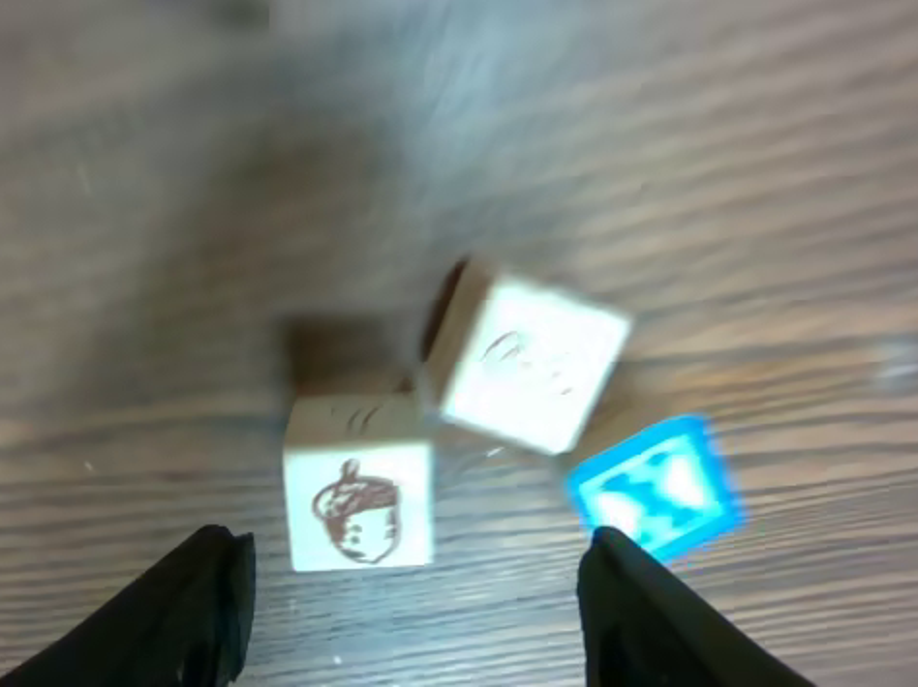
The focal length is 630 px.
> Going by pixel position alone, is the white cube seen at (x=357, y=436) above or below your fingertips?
In the 2D image, the white cube seen at (x=357, y=436) is above the fingertips.
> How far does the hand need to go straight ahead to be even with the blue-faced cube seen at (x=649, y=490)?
37 millimetres in the pointing direction.
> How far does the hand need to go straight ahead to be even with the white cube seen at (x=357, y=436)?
43 millimetres in the pointing direction.
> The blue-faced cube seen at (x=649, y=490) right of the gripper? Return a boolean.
true
